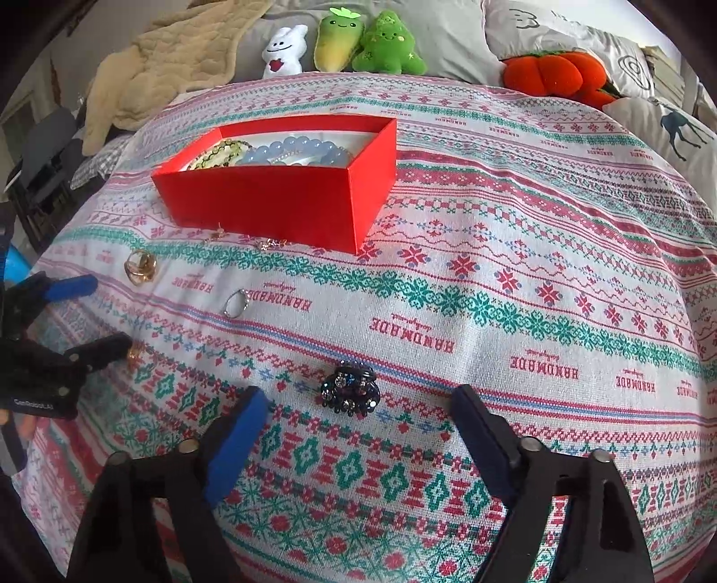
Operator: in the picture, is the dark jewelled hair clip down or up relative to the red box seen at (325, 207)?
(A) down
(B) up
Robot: (A)
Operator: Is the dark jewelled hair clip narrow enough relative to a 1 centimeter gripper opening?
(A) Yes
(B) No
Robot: (B)
